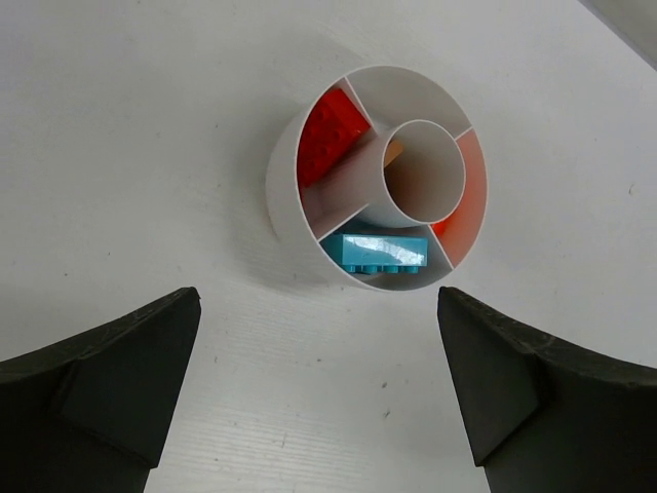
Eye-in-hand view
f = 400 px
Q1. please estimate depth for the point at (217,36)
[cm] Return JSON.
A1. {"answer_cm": 30}

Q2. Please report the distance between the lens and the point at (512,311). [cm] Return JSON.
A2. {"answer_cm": 43}

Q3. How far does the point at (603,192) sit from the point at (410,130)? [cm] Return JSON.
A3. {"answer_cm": 38}

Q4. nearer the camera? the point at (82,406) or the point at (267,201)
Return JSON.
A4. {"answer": "point at (82,406)"}

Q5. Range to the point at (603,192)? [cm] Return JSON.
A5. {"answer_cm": 50}

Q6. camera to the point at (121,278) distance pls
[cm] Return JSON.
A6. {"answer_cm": 28}

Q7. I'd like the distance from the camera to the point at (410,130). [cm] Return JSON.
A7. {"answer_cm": 25}

